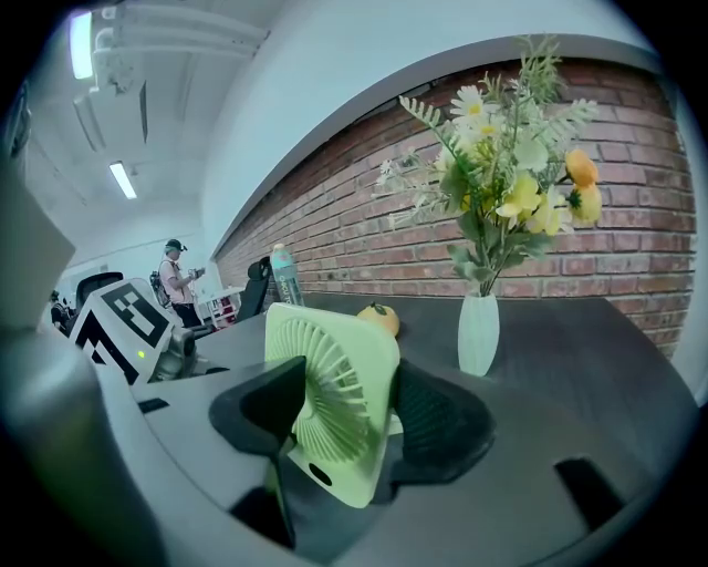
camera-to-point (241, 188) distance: 1000 mm
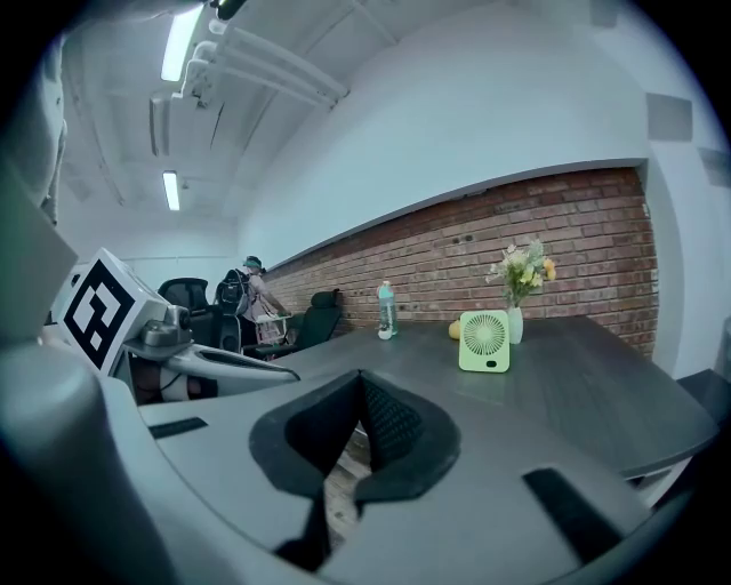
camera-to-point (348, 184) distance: 1154 mm
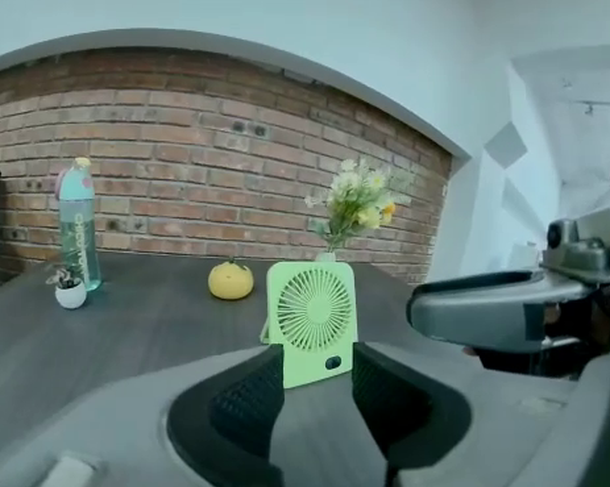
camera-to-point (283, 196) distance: 697 mm
